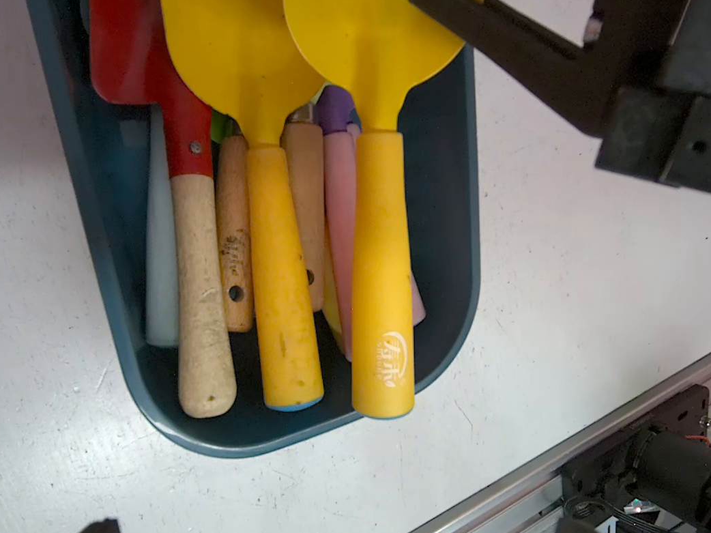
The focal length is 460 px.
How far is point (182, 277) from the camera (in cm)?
18.2
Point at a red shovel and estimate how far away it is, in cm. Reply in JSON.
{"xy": [134, 74], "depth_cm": 17.5}
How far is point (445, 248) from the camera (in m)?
0.23
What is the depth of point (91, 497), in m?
0.23
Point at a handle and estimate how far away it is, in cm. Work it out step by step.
Pixel: (288, 344)
Edges: (253, 281), (305, 274)
Span in pixels = √((305 − 253)² + (281 − 274)²) = 52 px
Actual span ≈ 2.1 cm
Distance from the camera = focal length × actual span / span in pixels = 460 × 2.1 / 52 = 18.6 cm
